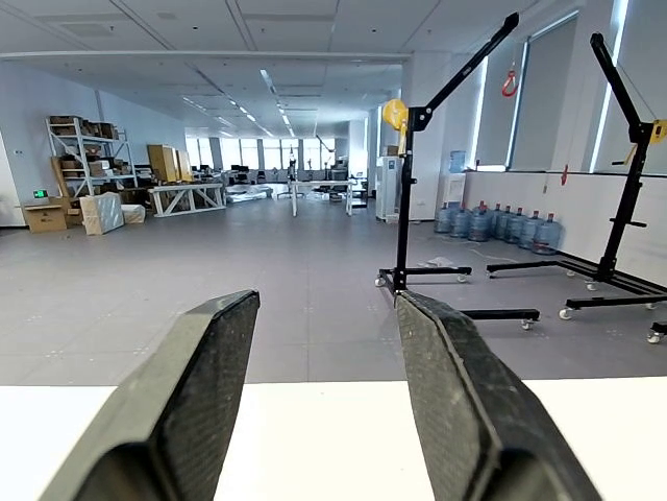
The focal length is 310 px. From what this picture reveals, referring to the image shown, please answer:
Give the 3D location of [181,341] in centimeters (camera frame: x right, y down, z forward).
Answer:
(-3.2, 1.4, 6.6)

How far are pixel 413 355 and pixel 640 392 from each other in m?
0.548

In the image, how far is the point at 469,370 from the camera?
0.061m

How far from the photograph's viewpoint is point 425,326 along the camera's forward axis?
7.7 cm

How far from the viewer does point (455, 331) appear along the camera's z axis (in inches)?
2.76

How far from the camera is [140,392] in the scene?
0.056m

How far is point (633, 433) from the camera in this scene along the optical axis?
1.198ft

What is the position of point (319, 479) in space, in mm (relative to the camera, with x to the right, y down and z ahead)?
(-14, 208, 320)

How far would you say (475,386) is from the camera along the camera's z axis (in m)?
0.057

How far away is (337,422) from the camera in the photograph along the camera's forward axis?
38.9 cm

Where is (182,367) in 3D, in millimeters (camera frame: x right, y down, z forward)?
(-29, 18, 60)

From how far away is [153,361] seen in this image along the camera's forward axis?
0.062 meters

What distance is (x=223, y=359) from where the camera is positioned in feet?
0.244

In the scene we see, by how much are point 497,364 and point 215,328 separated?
6.0 centimetres
